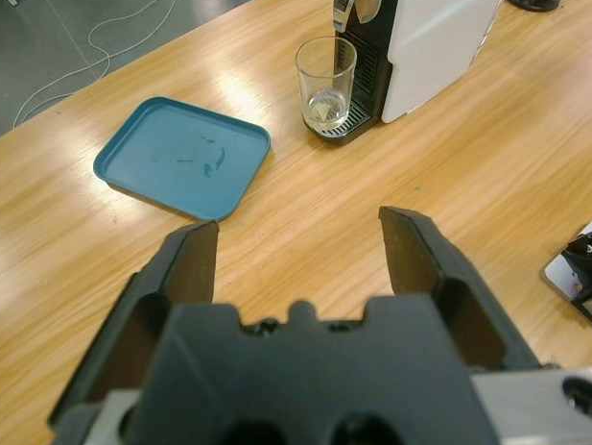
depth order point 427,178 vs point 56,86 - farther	point 56,86
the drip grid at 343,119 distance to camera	41cm
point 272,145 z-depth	44cm
